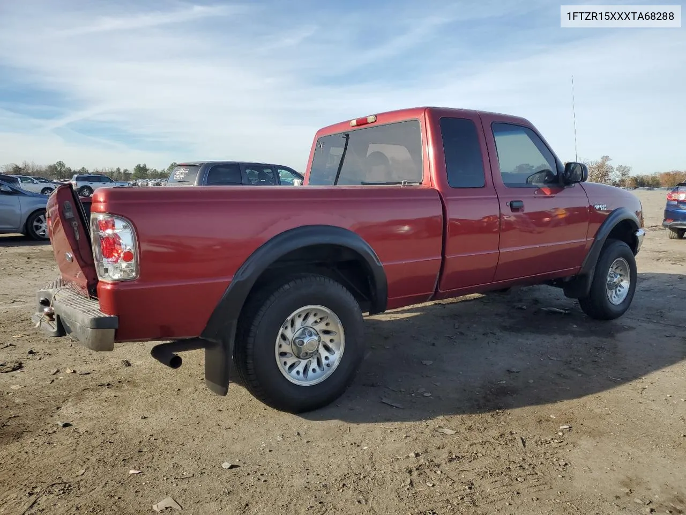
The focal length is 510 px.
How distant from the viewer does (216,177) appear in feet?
34.9

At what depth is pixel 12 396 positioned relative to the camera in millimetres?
3459

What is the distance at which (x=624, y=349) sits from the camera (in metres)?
4.51

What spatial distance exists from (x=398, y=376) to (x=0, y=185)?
1125cm

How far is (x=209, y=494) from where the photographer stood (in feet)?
7.96

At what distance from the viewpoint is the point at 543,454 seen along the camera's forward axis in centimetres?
279

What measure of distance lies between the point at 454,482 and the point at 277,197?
1843mm

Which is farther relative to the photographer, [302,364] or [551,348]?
[551,348]

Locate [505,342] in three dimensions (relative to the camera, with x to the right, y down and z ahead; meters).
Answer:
(1.52, 0.80, 4.75)

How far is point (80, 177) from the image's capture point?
31625mm

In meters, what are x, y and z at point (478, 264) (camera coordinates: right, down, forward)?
(1.11, 0.05, 4.15)

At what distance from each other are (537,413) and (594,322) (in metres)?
2.52

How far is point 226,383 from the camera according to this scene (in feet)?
9.68

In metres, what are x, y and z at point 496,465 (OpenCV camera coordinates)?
(0.81, 1.10, 2.69)

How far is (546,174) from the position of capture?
15.7ft

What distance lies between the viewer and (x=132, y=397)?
3.53m

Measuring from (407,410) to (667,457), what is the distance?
1.46 m

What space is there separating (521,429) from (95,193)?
9.08 ft

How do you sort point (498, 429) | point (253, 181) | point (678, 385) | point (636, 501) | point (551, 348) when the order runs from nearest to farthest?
1. point (636, 501)
2. point (498, 429)
3. point (678, 385)
4. point (551, 348)
5. point (253, 181)

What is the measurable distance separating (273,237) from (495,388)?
1.99m

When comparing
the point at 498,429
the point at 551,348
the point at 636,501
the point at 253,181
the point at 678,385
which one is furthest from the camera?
the point at 253,181

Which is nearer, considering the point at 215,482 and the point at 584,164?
the point at 215,482

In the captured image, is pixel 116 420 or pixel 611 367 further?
pixel 611 367
